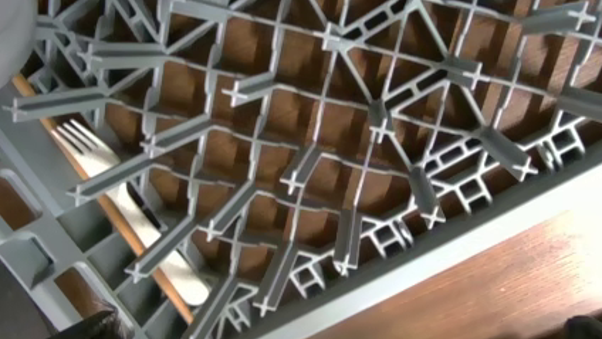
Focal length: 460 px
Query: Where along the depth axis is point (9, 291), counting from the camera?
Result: 39.6 centimeters
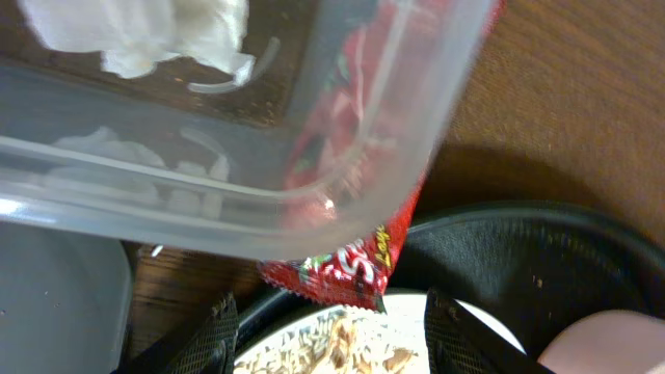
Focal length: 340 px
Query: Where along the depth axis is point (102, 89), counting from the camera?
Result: 12.4 centimeters
